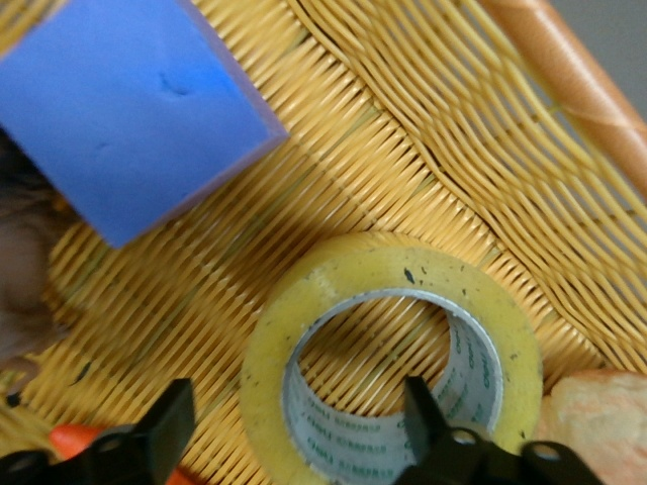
Query: Which way should the gripper move sideways to line up with the block near (x=122, y=112), left or right?
A) left
B) right
Result: A
Query: Please indicate whether the robot's gripper is to the left or right of the tape near (x=389, y=265) in the image.
A) right
B) left
Result: B
Query: relative to the tape near (x=389, y=265), is the block near (x=122, y=112) down or up in the photo
A) down
B) up
Result: B
